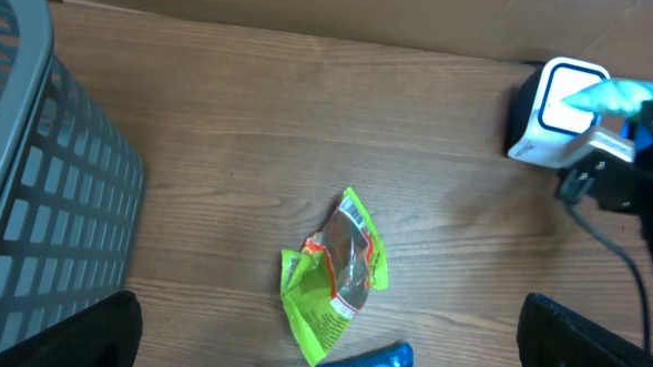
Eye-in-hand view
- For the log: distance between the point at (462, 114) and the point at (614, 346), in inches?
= 19.8
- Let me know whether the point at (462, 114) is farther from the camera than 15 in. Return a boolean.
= true
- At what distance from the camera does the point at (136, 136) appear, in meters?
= 0.494
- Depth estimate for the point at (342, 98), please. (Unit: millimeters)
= 524
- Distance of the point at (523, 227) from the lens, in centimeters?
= 48.9
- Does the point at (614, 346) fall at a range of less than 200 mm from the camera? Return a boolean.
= true
